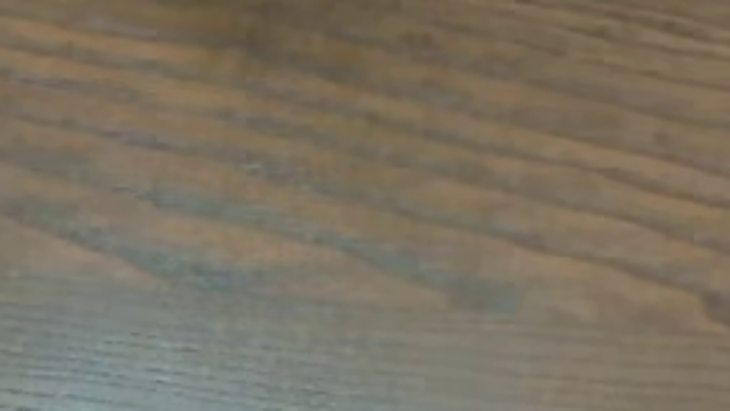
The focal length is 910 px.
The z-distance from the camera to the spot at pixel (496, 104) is 275 millimetres.
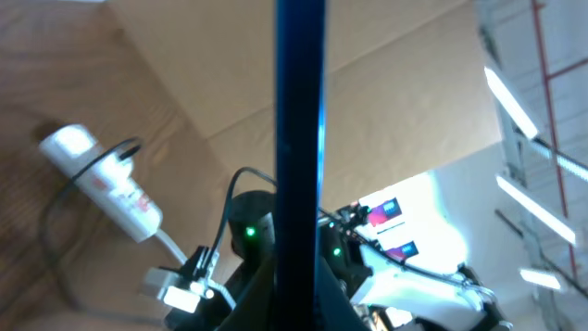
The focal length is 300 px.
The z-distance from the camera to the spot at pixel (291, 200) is 61 millimetres.
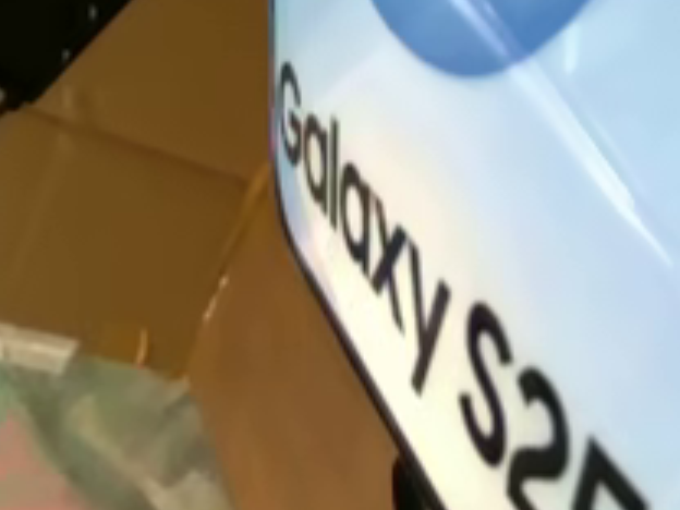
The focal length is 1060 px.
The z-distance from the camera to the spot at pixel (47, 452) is 1080 millimetres.
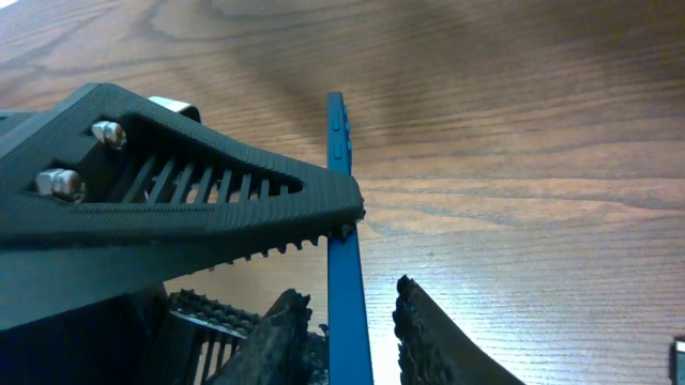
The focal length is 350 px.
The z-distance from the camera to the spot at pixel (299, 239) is 80 millimetres.
